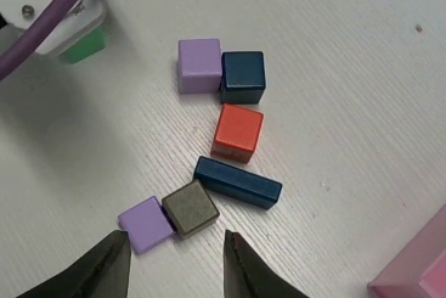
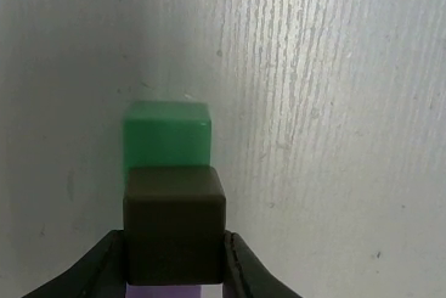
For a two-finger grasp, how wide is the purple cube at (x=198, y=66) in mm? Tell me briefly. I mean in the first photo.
Roughly 31 millimetres.
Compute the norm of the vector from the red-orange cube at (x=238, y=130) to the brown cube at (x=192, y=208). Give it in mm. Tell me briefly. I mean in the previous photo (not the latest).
Roughly 63 millimetres.
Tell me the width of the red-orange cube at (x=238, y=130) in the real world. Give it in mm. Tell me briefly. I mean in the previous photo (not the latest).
Looks like 29 millimetres.
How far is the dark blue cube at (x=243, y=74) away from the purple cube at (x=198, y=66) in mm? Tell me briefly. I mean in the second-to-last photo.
Just about 32 millimetres.
